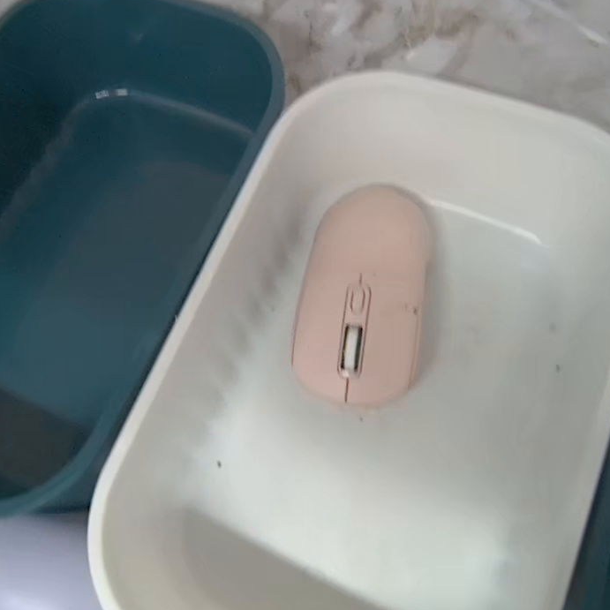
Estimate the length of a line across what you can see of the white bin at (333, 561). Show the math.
True span ≈ 16.1 cm
Opposite edges: (155, 365), (593, 486)
Apparent span = sqrt((593 - 155)^2 + (486 - 365)^2) = 454 px
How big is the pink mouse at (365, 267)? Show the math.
True span ≈ 10.1 cm
Opposite edges: (348, 404), (376, 185)
Apparent span = sqrt((376 - 348)^2 + (404 - 185)^2) = 221 px
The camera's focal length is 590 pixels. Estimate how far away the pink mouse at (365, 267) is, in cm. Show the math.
Distance from the camera = focal length * true span / apparent span = 590 * 10.1 / 221 = 27.0 cm
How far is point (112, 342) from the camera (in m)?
0.305
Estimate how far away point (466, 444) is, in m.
0.269
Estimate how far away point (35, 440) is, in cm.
29.4
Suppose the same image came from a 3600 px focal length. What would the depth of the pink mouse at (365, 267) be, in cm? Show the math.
Distance from the camera = focal length * true span / apparent span = 3600 * 10.1 / 221 = 164.5 cm
